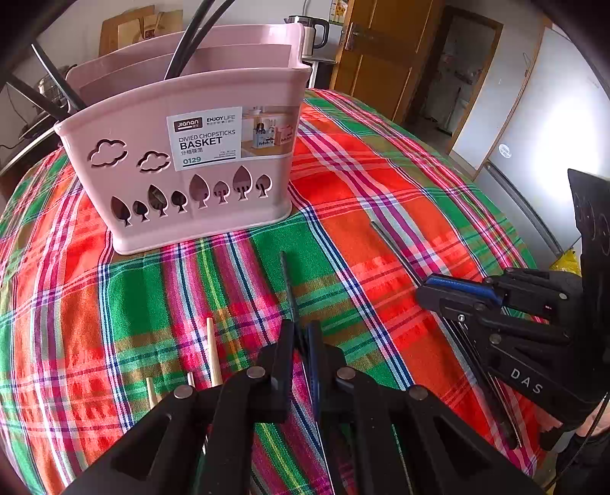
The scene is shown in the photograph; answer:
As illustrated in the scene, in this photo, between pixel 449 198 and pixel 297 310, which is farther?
pixel 449 198

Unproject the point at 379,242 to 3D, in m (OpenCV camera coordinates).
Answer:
(0.059, -0.018, 0.172)

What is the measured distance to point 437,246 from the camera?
18.2 centimetres

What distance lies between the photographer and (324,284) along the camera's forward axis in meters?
0.148

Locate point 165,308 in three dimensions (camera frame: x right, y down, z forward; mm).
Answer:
(-82, 25, 121)

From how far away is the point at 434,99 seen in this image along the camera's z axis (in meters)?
2.299

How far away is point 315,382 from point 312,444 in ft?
0.171

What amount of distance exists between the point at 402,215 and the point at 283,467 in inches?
8.21

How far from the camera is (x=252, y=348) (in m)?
0.118

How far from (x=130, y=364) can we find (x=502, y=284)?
22.6 centimetres

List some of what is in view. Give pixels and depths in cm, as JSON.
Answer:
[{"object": "pink basket", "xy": [191, 159], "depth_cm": 10.9}, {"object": "dark chopstick", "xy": [286, 282], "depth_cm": 14.4}, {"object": "cloth", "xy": [381, 171], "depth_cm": 23.1}]

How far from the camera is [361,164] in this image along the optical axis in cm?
23.2

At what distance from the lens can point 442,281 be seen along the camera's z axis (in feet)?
0.417

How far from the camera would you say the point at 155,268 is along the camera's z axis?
133mm

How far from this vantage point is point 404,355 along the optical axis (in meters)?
0.128

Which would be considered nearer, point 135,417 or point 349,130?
point 135,417

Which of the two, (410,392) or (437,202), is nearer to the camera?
(410,392)

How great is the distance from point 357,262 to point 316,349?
3.24 inches
